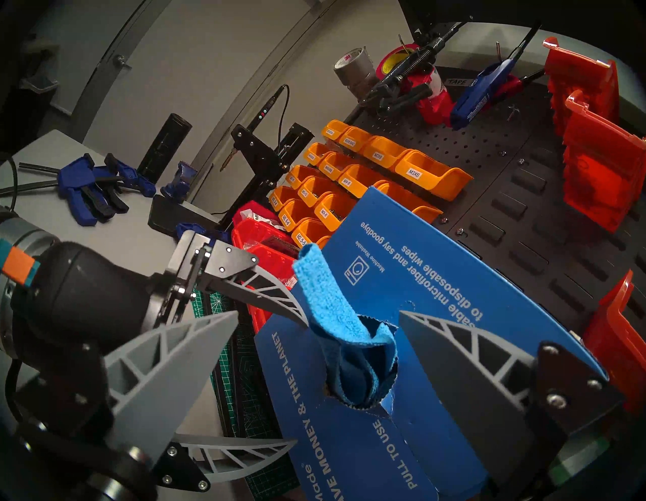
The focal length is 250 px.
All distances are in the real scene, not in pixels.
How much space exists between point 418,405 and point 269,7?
241.3 centimetres

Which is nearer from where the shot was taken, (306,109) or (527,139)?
(527,139)

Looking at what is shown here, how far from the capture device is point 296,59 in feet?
5.632

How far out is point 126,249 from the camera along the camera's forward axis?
396 millimetres

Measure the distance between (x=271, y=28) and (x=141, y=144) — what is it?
1.353 metres

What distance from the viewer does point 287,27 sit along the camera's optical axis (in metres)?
1.687

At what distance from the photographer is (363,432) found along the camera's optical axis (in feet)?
0.416

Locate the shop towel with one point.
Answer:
[336, 324]

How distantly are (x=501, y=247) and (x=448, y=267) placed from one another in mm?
274

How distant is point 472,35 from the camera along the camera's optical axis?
2.144 ft

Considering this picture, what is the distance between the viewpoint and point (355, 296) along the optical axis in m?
0.163

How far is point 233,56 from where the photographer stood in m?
1.665

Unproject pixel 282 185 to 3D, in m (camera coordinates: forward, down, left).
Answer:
(0.649, -0.167, 0.097)

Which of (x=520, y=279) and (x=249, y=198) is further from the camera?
(x=249, y=198)

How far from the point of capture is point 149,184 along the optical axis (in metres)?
0.570

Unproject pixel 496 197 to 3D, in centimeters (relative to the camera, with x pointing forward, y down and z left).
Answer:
(35.2, -7.9, -27.6)

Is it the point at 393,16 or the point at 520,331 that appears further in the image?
the point at 393,16

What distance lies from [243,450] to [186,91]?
87.82 inches

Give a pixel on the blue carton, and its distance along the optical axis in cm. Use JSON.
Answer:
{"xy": [412, 279], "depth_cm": 13.9}
